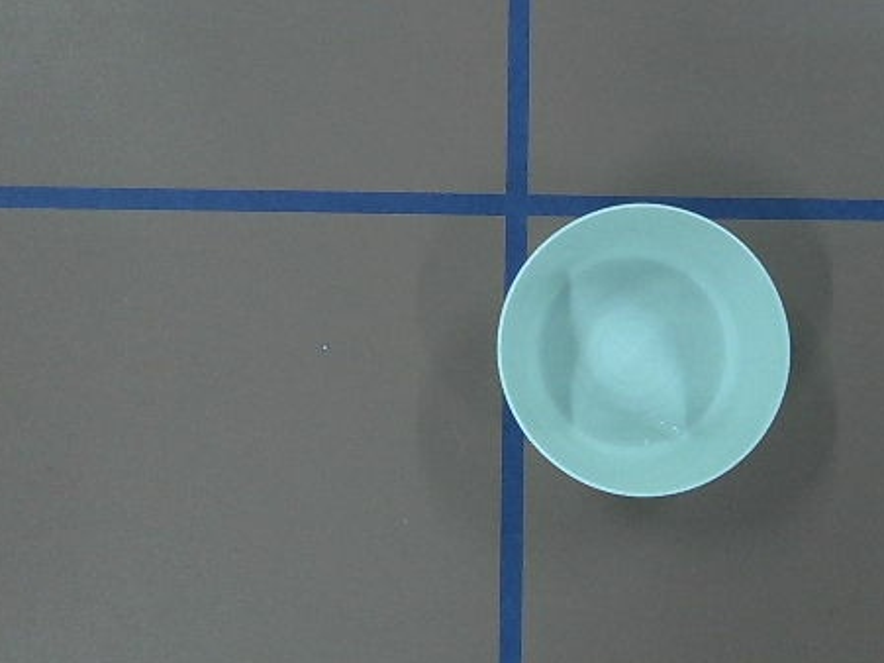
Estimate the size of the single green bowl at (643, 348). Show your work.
True size ≈ 12.1 cm
Opposite edges: (597, 211), (690, 490)
Size in pixels = √((690 - 597)² + (490 - 211)²) = 294 px
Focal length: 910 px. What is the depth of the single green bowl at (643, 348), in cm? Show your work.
Depth = focal length · true size / size in pixels = 910 · 12.1 / 294 = 37.5 cm
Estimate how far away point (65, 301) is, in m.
0.417
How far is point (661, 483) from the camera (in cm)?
37.7
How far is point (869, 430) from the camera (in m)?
0.419
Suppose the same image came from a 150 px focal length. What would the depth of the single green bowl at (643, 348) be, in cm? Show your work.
Depth = focal length · true size / size in pixels = 150 · 12.1 / 294 = 6.2 cm
